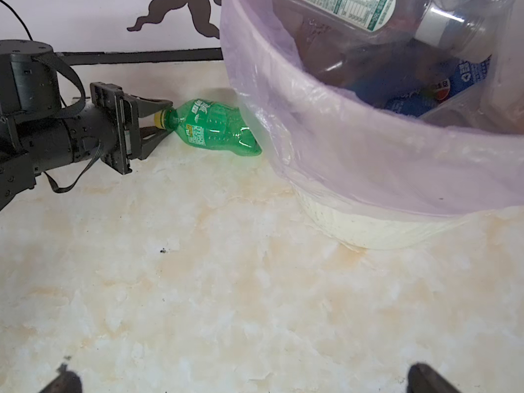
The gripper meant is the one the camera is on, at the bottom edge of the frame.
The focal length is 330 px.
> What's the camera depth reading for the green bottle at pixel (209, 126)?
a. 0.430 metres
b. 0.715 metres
a
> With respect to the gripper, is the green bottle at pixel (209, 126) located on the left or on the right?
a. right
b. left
b
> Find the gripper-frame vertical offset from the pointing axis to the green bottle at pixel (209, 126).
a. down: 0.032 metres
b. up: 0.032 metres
a
